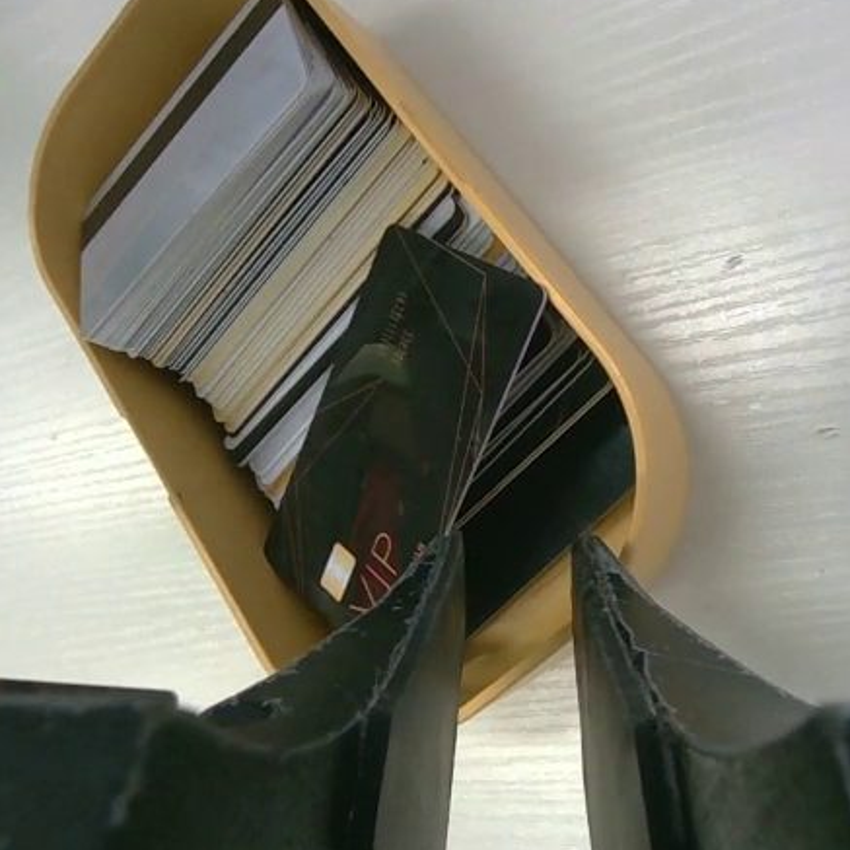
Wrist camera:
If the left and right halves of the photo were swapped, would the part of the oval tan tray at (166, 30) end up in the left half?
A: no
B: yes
A: no
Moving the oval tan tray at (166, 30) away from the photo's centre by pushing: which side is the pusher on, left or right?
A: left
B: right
B: right
